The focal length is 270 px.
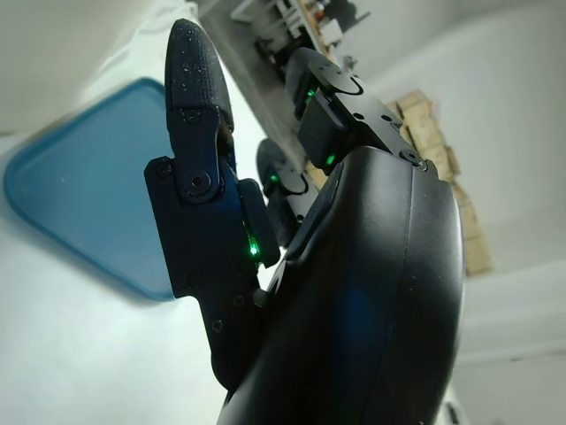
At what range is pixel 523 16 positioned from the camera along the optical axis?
103.75 inches

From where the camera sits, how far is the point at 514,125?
2.818 meters

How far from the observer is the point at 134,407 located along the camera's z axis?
187mm

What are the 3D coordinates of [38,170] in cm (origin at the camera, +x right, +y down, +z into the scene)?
(-17.2, -2.7, 19.1)

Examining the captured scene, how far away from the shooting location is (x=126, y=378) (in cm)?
19.0

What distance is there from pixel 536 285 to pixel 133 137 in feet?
13.294

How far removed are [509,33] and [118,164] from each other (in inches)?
159.20

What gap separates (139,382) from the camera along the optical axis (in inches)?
7.69

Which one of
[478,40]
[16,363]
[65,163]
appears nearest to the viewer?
[16,363]

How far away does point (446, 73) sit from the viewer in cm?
297.9

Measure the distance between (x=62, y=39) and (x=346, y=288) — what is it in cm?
19.1

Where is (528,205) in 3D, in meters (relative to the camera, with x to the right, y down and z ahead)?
(2.826, -0.023, 2.891)

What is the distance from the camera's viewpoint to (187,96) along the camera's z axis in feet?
0.250

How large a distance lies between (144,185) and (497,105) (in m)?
3.795

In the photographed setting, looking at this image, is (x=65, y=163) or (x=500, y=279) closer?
(x=65, y=163)

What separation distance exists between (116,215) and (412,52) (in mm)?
3819

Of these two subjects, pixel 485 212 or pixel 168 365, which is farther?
pixel 485 212

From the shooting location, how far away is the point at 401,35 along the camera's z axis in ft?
10.149

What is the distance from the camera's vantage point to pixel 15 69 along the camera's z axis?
0.478 ft

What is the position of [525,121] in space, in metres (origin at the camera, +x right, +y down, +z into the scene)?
(2.698, -0.921, 2.776)

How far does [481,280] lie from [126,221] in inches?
149.66

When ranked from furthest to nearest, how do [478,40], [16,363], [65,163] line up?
1. [478,40]
2. [65,163]
3. [16,363]
